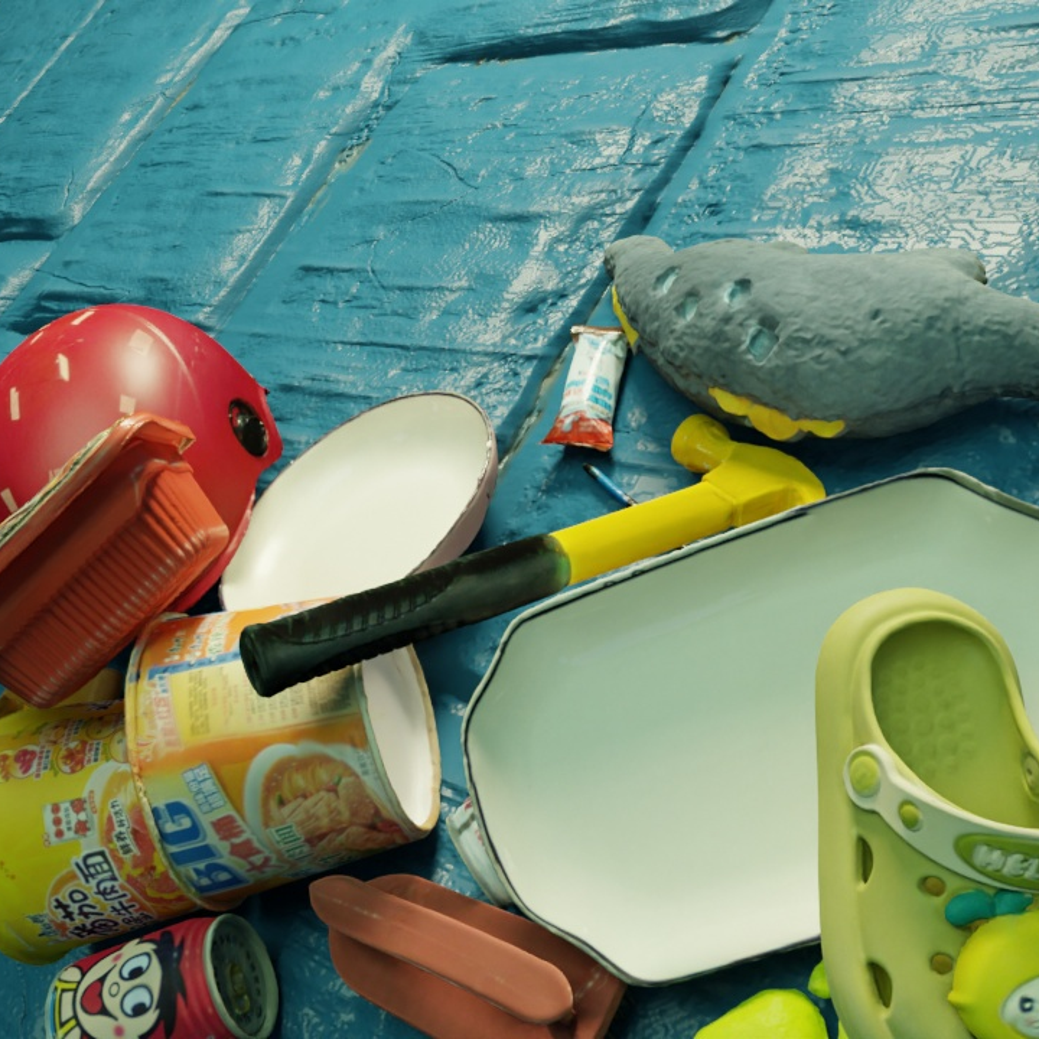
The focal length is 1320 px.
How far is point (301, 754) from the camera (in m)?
0.59
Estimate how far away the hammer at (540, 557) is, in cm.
61.1
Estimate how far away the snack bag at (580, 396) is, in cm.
77.8
